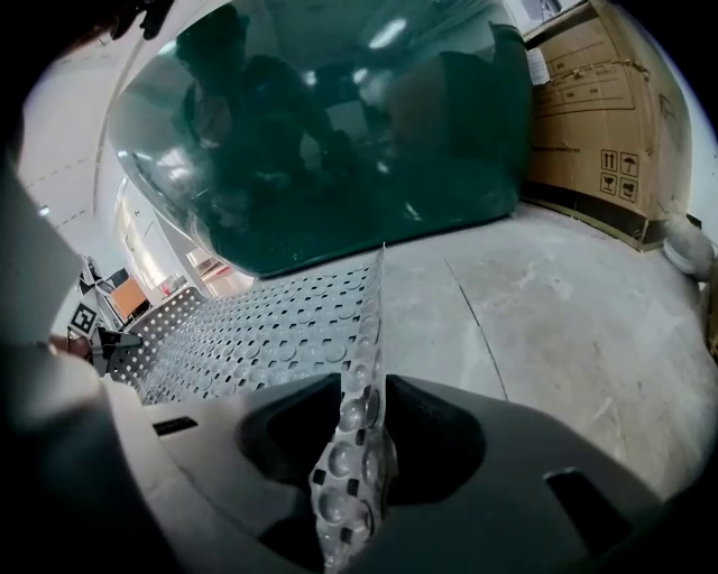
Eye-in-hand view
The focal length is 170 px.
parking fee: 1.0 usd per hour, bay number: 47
Operator: I need to know: is the mat at [258, 325] over 10 cm from the camera? True or false?
Robot: true
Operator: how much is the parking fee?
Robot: 1.0 usd per hour
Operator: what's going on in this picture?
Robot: a gripper is pinching the edge of a clear, bumpy plastic sheet full of holes on a pale surface, with a big shiny green object and a brown box behind it.
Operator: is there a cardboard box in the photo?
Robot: yes, there's a cardboard box on the right.
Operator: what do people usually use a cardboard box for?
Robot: it's normally used for packing, storing or shipping things.
